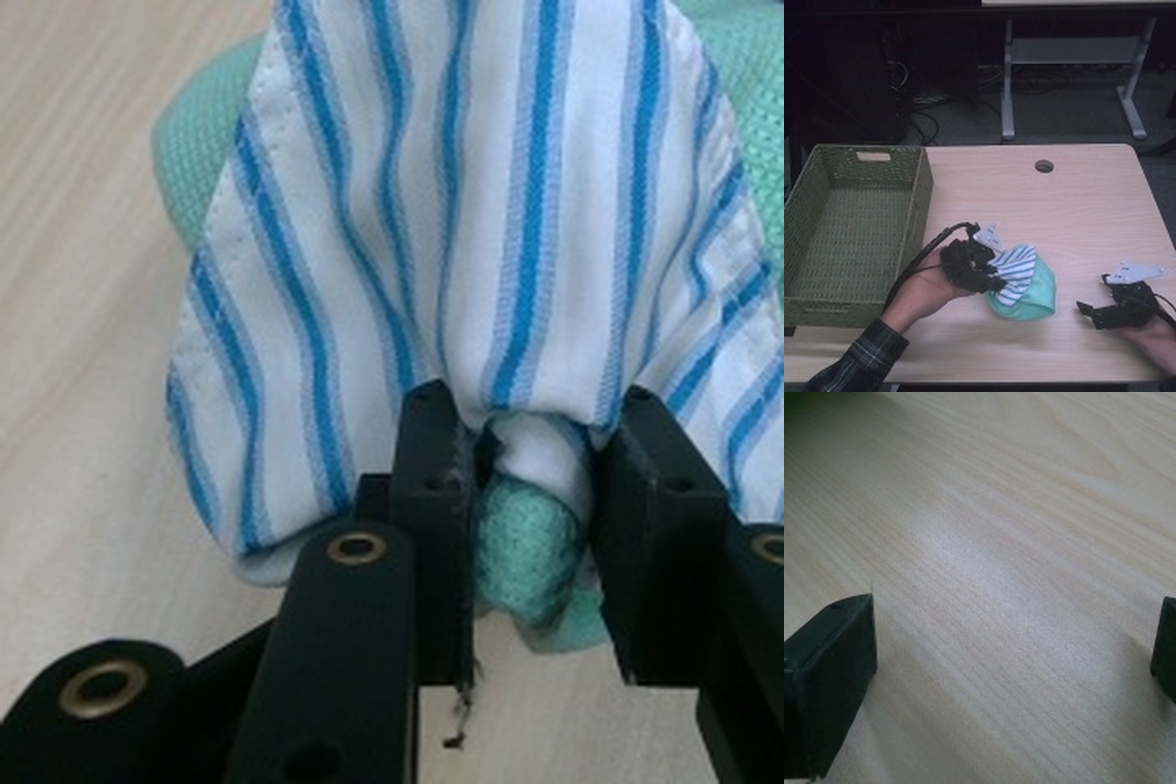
Ranking point (632, 412) and point (612, 723) by depth, the farther comes out as point (612, 723).
Seen from the camera, point (544, 501) lies at a depth of 89 millimeters.
Point (1, 324) and point (579, 410) differ in depth, and the closer of them is point (579, 410).
From the camera, point (521, 331) is more distant than point (125, 736) by 27 millimeters.
